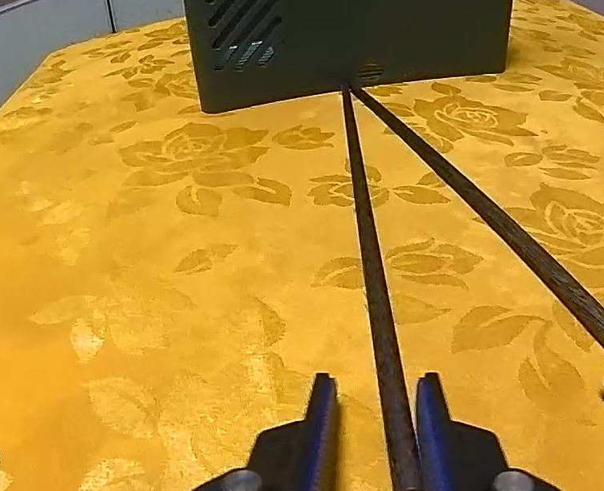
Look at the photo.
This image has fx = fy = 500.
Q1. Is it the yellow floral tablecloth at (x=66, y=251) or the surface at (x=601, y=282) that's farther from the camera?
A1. The yellow floral tablecloth at (x=66, y=251)

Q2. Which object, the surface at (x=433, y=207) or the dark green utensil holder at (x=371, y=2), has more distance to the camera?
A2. The dark green utensil holder at (x=371, y=2)

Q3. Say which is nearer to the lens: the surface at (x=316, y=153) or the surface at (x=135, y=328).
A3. The surface at (x=135, y=328)

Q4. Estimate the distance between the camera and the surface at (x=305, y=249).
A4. Approx. 18.2 cm

